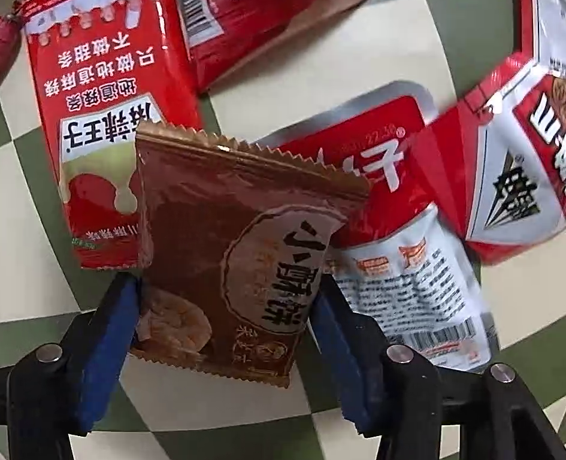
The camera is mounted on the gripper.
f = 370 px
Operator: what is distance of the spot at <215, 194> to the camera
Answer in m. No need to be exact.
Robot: Estimated at 0.09 m.
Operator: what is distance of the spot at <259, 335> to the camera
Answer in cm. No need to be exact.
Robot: 12 cm.
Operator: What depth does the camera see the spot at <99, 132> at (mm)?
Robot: Looks like 111 mm.
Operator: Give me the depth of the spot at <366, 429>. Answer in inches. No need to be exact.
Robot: Maybe 3 in.
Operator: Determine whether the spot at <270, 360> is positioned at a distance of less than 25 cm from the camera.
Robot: Yes
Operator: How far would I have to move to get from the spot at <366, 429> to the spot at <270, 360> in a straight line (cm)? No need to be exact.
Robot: Just about 6 cm.
